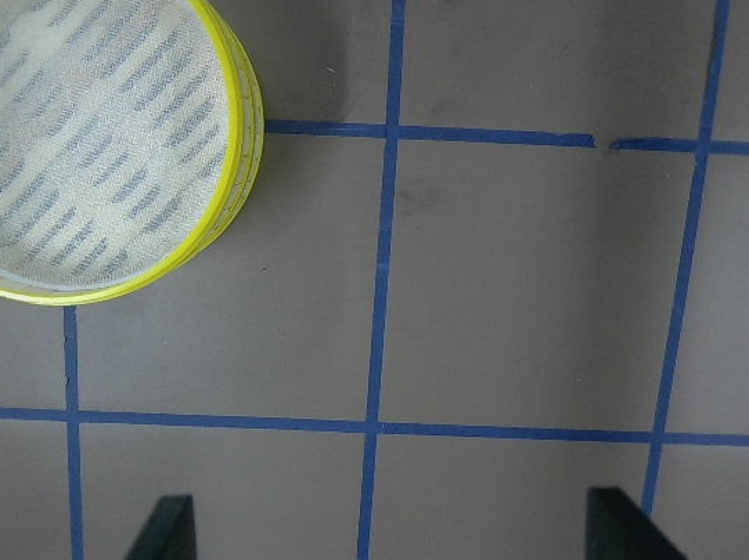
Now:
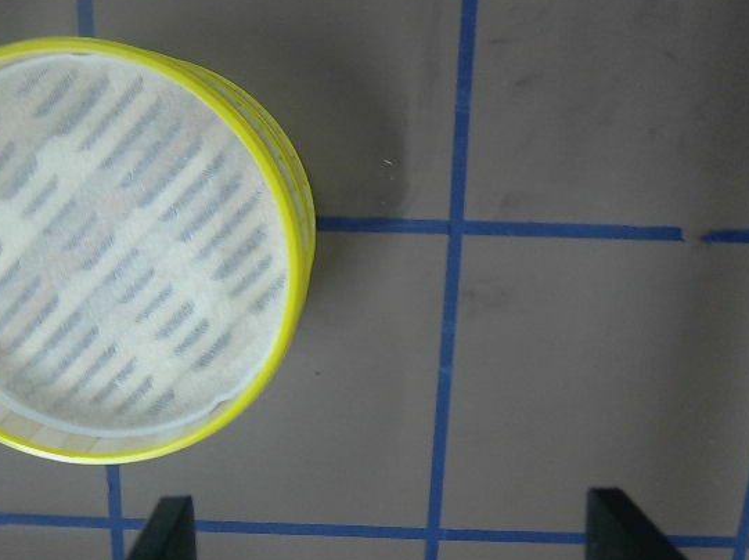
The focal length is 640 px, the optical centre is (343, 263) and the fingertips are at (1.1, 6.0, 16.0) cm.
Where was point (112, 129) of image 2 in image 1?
[80, 6]
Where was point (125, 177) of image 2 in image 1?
[89, 50]
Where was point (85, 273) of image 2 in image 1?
[49, 138]
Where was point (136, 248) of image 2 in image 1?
[96, 116]
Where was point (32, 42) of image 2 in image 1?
out of view
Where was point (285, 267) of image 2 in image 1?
[228, 133]
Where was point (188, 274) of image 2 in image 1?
[143, 141]
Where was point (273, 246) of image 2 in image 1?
[220, 116]
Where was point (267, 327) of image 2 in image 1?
[212, 191]
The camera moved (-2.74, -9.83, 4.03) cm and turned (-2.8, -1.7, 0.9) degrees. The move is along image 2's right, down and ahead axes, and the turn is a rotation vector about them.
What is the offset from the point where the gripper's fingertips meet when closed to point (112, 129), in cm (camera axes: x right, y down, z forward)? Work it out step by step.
Match in image 1: (80, 6)
Lens distortion: small
Corrected for the turn = (80, 6) rotated by (2.8, 1.7, -0.9) degrees = (92, -24)
Parallax in y = -24 - 129 = -153 px
Pixels from centre = -24 - 263 = -287 px
Depth = (focal length * move down - pixels from centre * move ahead) / parallax = (640 * (-9.83) - (-287) * 4.03) / (-153) = (-6291.2 - (-1156.61)) / (-153) = -5134.59 / (-153) = 33.6 cm
Right of the camera = (x - centre x) * depth / focal length = (112 - 343) * 33.6 / 640 = -12.1 cm
Down from the camera = (y - centre y) * depth / focal length = (129 - 263) * 33.6 / 640 = -7.0 cm
From the fingertips = (right, down, depth) - fingertips = (-12.1, -7.0, 33.6) - (1.1, 6.0, 16.0) = (-13.2, -13.0, 17.6) cm
Would closing now pinch that exact spot? no
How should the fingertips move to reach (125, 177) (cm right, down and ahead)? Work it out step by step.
Match in image 1: (89, 50)
Lens distortion: small
Corrected for the turn = (89, 50) rotated by (2.8, 1.7, -0.9) degrees = (103, 21)
Parallax in y = 21 - 177 = -156 px
Pixels from centre = 21 - 263 = -242 px
Depth = (focal length * move down - pixels from centre * move ahead) / parallax = (640 * (-9.83) - (-242) * 4.03) / (-156) = (-6291.2 - (-975.26)) / (-156) = -5315.94 / (-156) = 34.1 cm
Right of the camera = (x - centre x) * depth / focal length = (125 - 343) * 34.1 / 640 = -11.6 cm
Down from the camera = (y - centre y) * depth / focal length = (177 - 263) * 34.1 / 640 = -4.6 cm
From the fingertips = (right, down, depth) - fingertips = (-11.6, -4.6, 34.1) - (1.1, 6.0, 16.0) = (-12.7, -10.6, 18.1) cm
Would closing now pinch that exact spot? no
